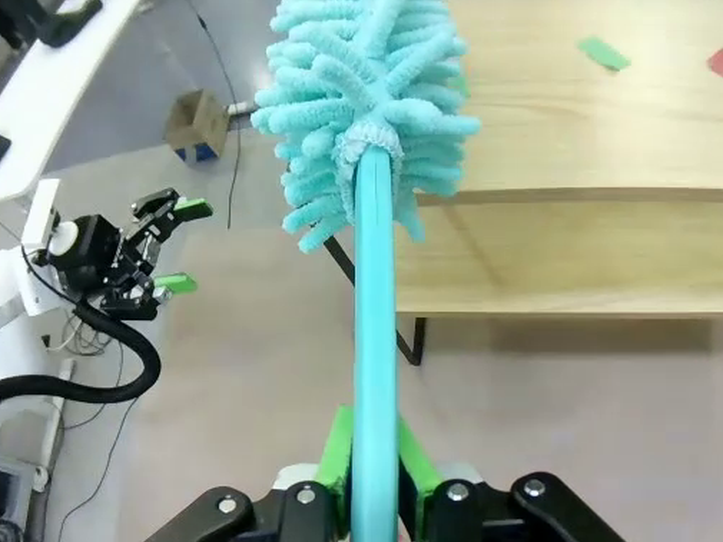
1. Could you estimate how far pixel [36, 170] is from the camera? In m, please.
About 1.133 m.
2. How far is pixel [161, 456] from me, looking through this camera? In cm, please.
About 65.3 cm.
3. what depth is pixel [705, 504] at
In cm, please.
About 43.4 cm.
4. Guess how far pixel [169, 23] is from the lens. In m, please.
About 3.019 m.
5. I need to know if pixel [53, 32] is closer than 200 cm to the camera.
Yes.
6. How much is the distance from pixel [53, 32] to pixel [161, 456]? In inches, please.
About 62.3 in.
